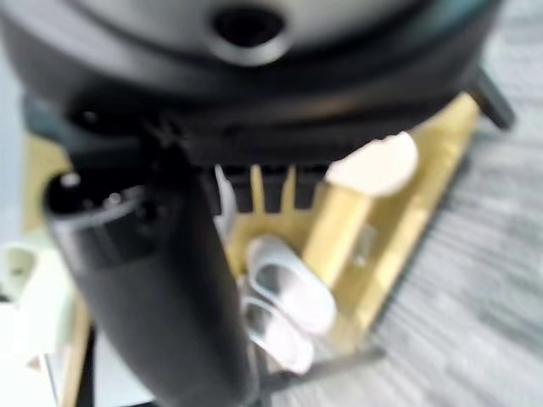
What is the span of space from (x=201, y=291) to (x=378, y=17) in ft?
0.219

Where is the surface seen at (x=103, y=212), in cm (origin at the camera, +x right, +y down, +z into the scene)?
(-3.4, 0.0, 5.2)

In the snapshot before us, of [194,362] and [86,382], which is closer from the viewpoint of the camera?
[194,362]

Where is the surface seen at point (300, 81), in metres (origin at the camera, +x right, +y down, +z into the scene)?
(0.005, -0.023, 0.045)

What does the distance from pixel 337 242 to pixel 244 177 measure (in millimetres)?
338

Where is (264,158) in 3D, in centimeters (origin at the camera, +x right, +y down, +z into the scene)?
(-0.2, -1.4, 6.7)

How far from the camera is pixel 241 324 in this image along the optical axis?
0.275 feet

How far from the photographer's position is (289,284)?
0.461 meters

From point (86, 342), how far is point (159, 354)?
0.297 m

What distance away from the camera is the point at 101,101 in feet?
0.154

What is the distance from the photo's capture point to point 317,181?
0.369ft

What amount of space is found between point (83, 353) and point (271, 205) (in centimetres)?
31.1

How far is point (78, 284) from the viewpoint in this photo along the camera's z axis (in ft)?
0.191

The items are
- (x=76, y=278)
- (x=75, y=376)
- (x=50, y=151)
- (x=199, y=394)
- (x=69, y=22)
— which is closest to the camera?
(x=69, y=22)

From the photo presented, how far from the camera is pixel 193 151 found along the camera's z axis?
0.063 m

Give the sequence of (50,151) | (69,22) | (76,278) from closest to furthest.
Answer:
(69,22) < (76,278) < (50,151)

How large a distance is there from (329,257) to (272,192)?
329 millimetres

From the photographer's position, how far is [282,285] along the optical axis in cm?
47.1

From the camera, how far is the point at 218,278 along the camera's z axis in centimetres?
7.0

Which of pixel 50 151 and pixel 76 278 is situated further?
pixel 50 151

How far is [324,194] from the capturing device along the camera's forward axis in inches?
17.64
